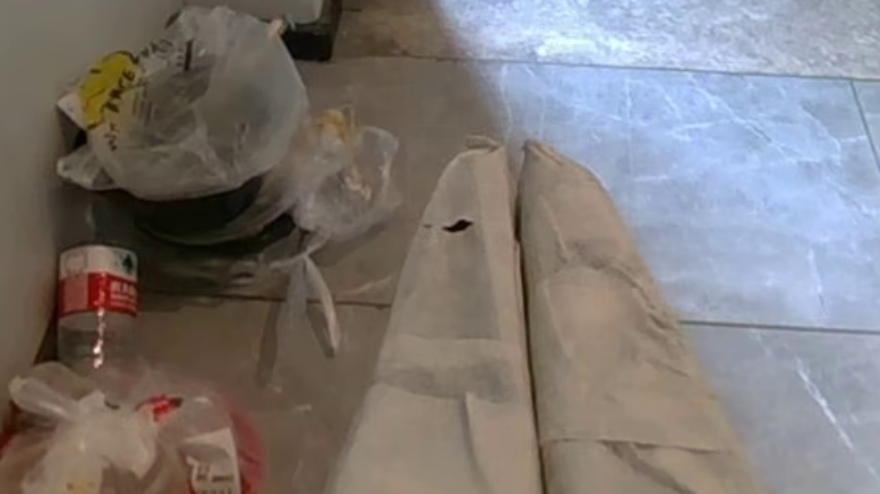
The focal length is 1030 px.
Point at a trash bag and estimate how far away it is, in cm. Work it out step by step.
Pixel: (184, 106)
Edge pixels: (60, 104), (305, 104)
Size in the image = 305 - 60 = 245 px
Physical size ≈ 21.2 cm
Distance from the camera = focal length × physical size / size in the image = 1030 × 21.2 / 245 = 89.1 cm
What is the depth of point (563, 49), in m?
1.230
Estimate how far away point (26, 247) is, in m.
0.829
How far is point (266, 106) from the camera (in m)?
0.854
